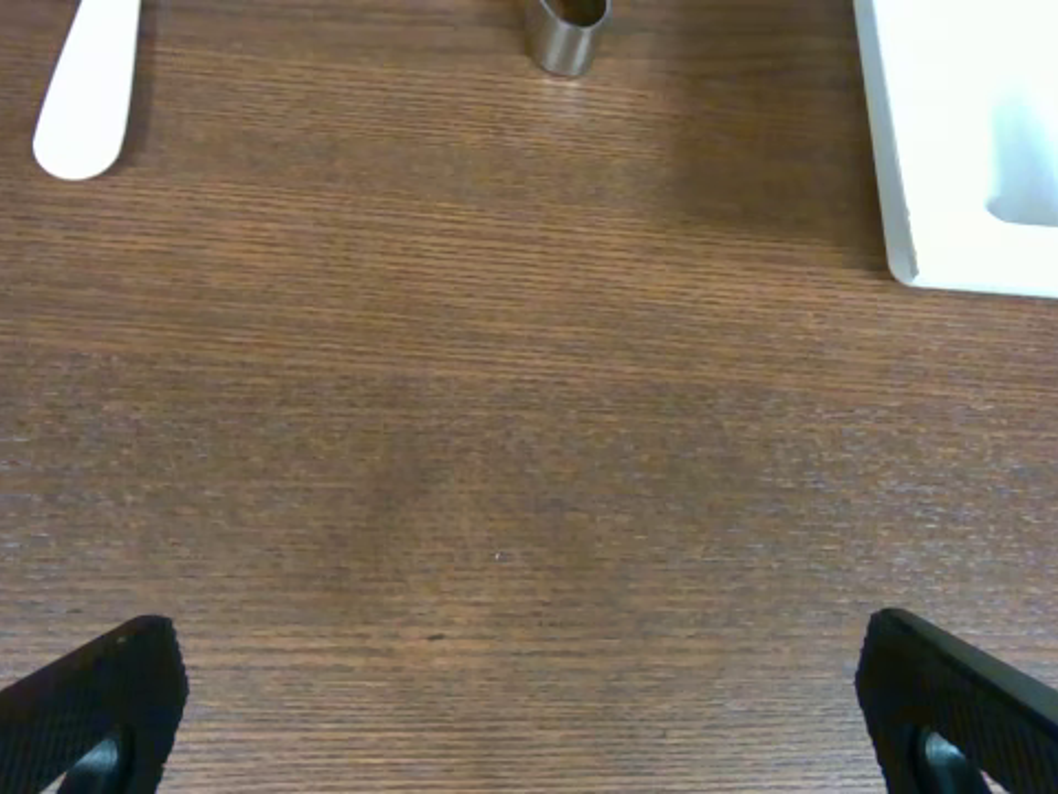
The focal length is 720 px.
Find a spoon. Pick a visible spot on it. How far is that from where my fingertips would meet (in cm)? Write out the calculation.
Where the fingertips would meet: pixel (519, 653), depth ≈ 9.5 cm
Spoon: pixel (80, 129), depth ≈ 19.1 cm
Forward = object depth - fingertip depth = 19.1 - 9.5 = 9.6 cm
Right of the fingertips ≈ -12.0 cm
Down from the fingertips ≈ -10.7 cm
Straight-line distance = √(forward² + right² + down²) = √(9.6² + (-12.0)² + (-10.7)²) = 18.7 cm
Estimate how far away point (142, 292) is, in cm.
18.3
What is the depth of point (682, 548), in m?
0.176
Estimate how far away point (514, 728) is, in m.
0.161
